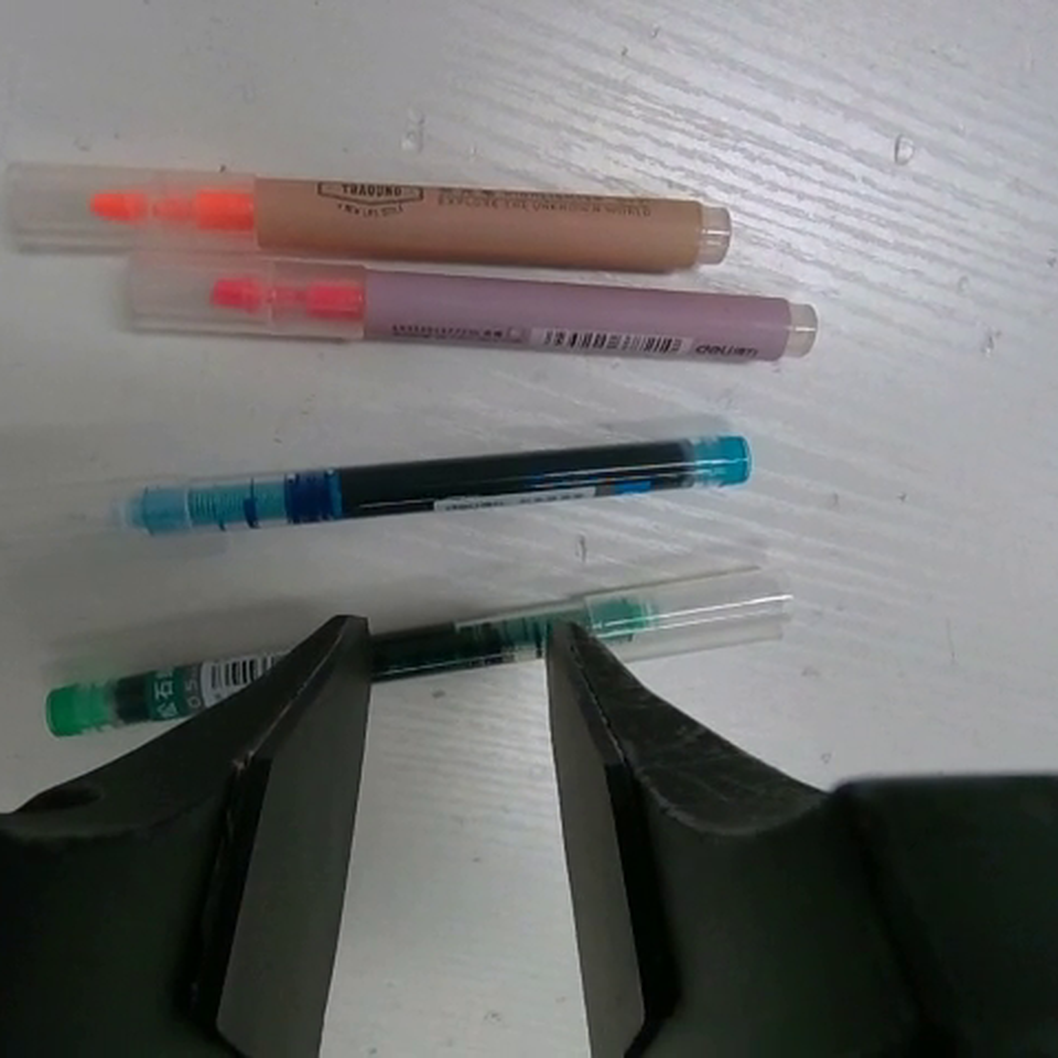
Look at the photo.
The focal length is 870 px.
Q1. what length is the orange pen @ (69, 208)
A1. about 12.1 centimetres

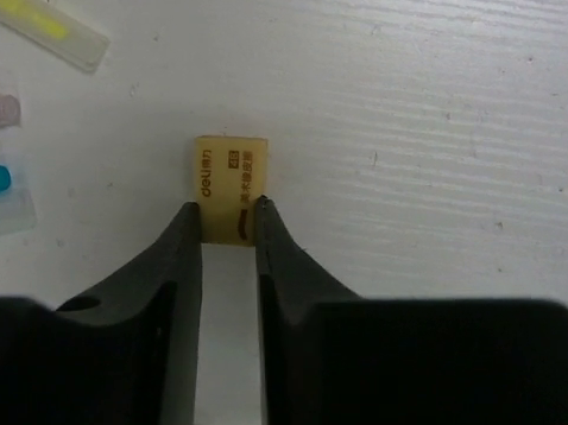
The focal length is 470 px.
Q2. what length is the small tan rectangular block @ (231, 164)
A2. about 3.4 centimetres

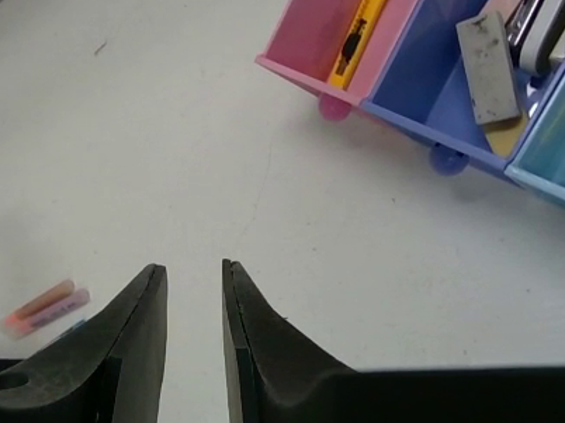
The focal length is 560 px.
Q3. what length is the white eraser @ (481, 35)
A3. about 5.4 centimetres

